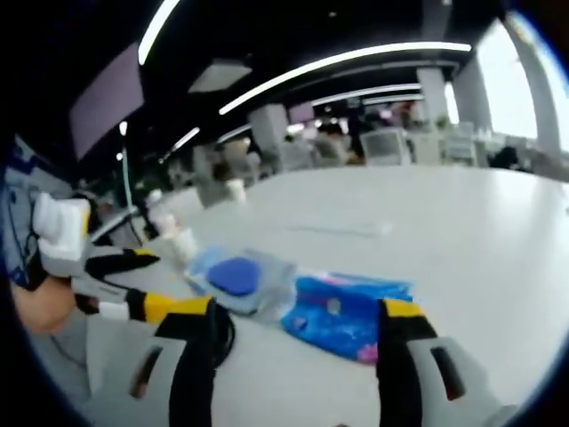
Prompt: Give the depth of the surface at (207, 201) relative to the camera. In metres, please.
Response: 4.350 metres.

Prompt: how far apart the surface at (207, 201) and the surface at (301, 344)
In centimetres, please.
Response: 472.3 centimetres.

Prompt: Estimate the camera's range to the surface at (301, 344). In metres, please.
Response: 0.166 metres.

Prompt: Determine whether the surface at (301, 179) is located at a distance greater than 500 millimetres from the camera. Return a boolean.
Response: True

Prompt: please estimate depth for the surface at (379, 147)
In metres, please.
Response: 1.817 metres.

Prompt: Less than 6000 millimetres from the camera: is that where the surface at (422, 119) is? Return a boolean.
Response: True

